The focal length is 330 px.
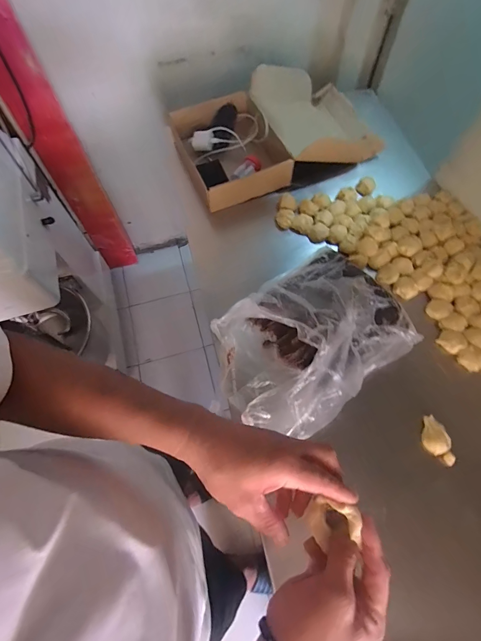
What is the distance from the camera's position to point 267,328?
2.062 feet

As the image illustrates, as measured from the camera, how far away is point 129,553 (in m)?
0.268

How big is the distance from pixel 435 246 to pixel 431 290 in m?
0.108

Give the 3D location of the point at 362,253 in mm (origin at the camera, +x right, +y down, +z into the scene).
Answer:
(254, -140, 683)

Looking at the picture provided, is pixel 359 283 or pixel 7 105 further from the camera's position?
pixel 7 105

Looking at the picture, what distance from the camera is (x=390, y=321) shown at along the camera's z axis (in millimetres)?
566

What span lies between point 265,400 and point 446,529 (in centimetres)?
33.6

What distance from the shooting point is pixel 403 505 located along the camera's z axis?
508 millimetres

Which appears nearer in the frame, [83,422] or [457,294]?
[83,422]

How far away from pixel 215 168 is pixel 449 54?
76.3cm

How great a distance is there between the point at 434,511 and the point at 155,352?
4.051 feet

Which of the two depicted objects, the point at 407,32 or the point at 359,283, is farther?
the point at 407,32

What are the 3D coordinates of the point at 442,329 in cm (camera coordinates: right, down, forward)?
(38.5, 1.8, 62.3)

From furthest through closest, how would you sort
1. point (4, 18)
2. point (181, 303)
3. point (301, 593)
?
1. point (181, 303)
2. point (4, 18)
3. point (301, 593)

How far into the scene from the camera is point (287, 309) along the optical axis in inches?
22.43

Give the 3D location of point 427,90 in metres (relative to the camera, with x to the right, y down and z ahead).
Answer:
(0.556, -0.685, 0.974)

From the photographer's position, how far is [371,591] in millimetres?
290

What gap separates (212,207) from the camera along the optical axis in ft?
2.374

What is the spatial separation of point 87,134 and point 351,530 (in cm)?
140.0

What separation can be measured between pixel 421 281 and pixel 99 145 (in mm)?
1214

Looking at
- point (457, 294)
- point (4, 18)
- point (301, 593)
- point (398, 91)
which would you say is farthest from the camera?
point (398, 91)

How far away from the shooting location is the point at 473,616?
44.7cm

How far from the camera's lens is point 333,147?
2.395ft
